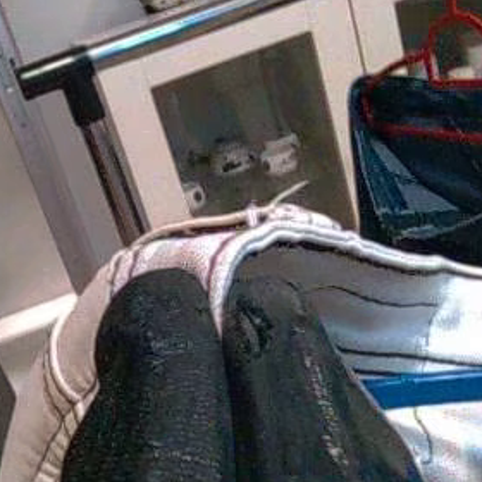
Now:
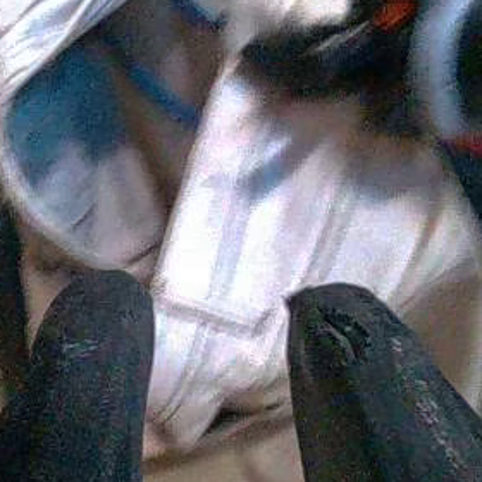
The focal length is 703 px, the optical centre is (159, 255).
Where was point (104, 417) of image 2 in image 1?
on the gripper
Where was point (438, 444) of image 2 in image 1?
on the gripper
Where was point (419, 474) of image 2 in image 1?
on the gripper
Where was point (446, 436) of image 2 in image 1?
on the gripper
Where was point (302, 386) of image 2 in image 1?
on the gripper
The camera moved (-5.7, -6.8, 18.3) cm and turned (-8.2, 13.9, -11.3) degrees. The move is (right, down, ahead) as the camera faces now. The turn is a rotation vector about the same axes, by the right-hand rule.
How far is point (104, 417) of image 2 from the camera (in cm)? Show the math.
In image 1: it moves with the camera, so can't triangulate
Depth by eye ≈ 6.7 cm
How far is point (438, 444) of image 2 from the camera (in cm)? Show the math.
In image 1: it moves with the camera, so can't triangulate
Depth by eye ≈ 6.3 cm
